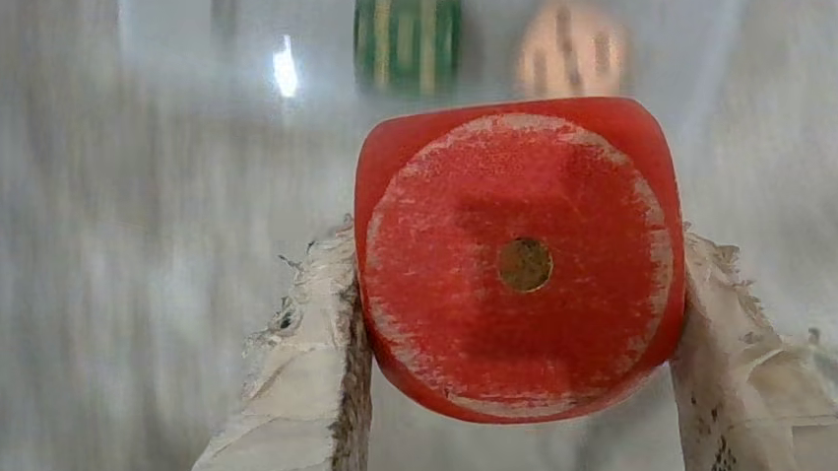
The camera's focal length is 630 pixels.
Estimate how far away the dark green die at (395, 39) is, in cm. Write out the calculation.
Physical size ≈ 5.2 cm
Endpoints: (354, 37), (458, 43)
Size in the image = sqrt((458 - 354)^2 + (43 - 37)^2) = 104 px
Depth = focal length * physical size / size in the image = 630 * 5.2 / 104 = 31.5 cm
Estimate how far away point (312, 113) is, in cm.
38.4
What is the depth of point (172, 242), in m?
0.422
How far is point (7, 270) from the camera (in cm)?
43.6
